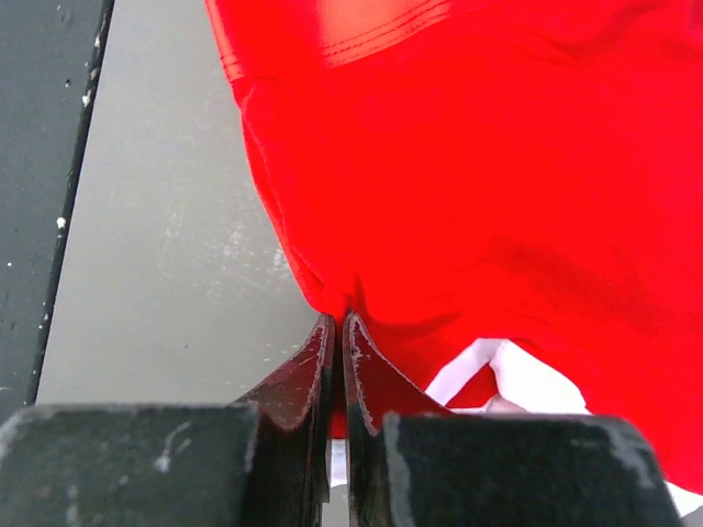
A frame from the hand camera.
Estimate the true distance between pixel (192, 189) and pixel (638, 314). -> 18.0 cm
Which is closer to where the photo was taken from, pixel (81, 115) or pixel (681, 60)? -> Pixel (681, 60)
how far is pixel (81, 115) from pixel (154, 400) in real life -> 12.9 cm
